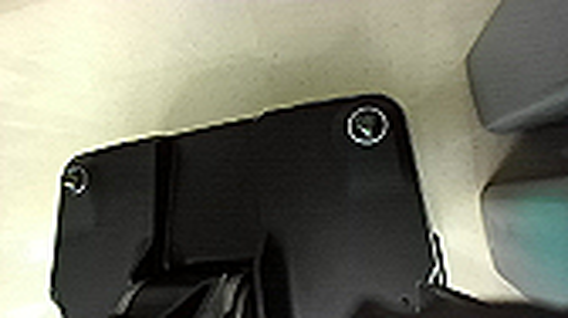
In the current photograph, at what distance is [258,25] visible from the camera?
82.5cm

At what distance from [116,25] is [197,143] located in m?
0.662

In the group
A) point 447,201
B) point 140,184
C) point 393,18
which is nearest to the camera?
point 140,184

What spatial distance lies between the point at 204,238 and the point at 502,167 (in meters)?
0.596

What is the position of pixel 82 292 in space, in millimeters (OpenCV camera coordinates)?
(-345, 231, 527)

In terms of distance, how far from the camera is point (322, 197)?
0.433m

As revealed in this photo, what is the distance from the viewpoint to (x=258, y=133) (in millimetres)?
478

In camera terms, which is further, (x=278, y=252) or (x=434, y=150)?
(x=434, y=150)

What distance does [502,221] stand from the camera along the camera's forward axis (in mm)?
521

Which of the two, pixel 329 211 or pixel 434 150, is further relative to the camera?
pixel 434 150

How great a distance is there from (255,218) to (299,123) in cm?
16.3

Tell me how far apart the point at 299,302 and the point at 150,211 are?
28.7 cm

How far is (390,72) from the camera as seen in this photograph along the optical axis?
2.341 feet

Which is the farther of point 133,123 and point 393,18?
point 133,123

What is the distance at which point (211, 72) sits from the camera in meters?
0.851

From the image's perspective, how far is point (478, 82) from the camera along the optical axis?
610 mm

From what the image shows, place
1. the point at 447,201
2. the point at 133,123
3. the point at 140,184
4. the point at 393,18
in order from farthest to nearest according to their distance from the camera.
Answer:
the point at 133,123 > the point at 393,18 > the point at 447,201 > the point at 140,184

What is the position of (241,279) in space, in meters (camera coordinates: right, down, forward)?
(-0.054, 0.157, 0.400)

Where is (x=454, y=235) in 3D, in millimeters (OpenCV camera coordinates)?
(353, 157, 629)

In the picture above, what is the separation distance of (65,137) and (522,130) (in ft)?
3.986

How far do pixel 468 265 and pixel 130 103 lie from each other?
962mm

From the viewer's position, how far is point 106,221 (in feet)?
1.787

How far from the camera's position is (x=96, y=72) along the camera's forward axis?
0.964m
